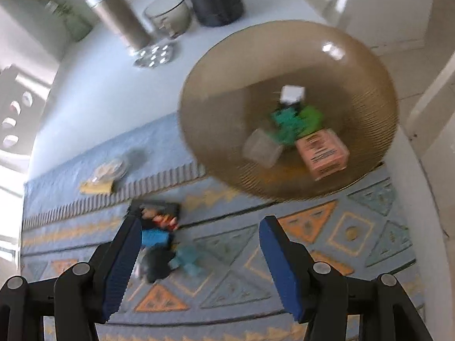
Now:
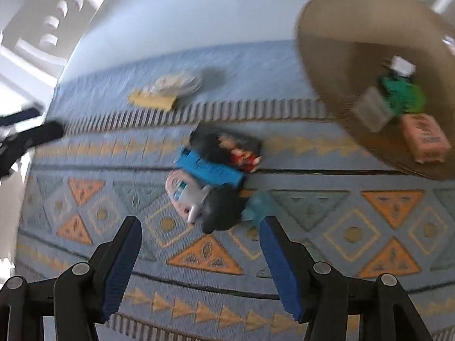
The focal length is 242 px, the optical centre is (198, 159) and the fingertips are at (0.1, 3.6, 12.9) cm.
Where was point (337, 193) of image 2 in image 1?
[248, 228]
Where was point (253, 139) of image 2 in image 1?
[171, 203]
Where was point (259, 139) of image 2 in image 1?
[177, 202]
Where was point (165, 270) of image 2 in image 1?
[134, 317]
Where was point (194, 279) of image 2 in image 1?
[157, 319]
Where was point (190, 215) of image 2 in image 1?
[137, 272]
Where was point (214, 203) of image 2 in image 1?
[150, 261]
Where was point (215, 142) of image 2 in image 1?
[140, 215]
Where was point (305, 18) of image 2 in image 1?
[189, 85]
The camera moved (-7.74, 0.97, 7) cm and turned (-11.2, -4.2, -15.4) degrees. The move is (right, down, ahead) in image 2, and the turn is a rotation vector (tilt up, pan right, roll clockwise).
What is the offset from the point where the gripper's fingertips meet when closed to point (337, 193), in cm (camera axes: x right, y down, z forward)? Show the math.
In image 1: (248, 228)
Lens distortion: too large to triangulate
Estimated depth: about 21.2 cm
Right of the camera: about 14.0 cm
Down from the camera: about 3.4 cm
From the fingertips = (right, down, depth) - fingertips = (14.0, 3.4, 21.2) - (0.1, 3.6, 12.9) = (13.9, -0.2, 8.3) cm
Between the fingers? no
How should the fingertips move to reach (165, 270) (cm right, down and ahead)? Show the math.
In image 1: (134, 317)
Lens distortion: too large to triangulate
Estimated depth: about 24.5 cm
Right of the camera: about -3.7 cm
Down from the camera: about 12.3 cm
From the fingertips = (right, down, depth) - fingertips = (-3.7, 12.3, 24.5) - (0.1, 3.6, 12.9) = (-3.8, 8.7, 11.6) cm
Between the fingers? no
